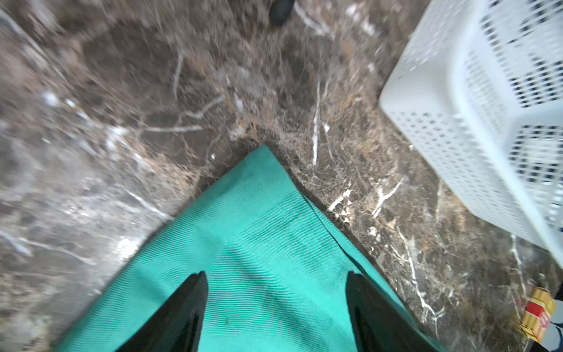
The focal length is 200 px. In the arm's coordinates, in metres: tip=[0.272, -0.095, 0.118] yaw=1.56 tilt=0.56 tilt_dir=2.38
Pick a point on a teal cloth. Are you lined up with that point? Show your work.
Teal cloth: at (253, 233)
Spot straight below the gripper: (237, 223)
Gap right in the image ≈ 0.014 m
Gap up in the image ≈ -0.011 m
Image right, in the arm's axes = (cos(yaw), sin(yaw)) = (cos(1.56), sin(1.56)) = (0.011, 1.000)
Image up, in the arm's axes = (-sin(yaw), cos(yaw)) = (-1.000, 0.011)
Move = gap right × image right + gap up × image up = 0.014 × (0.011, 1.000) + (-0.011) × (-1.000, 0.011) = (0.011, 0.014) m
Goal = tip + move = (0.272, -0.095) + (0.011, 0.014) = (0.283, -0.081) m
Length of the move = √(0.011² + 0.014²) = 0.018 m
Lined up (within 0.02 m)? 0.018 < 0.02, so yes
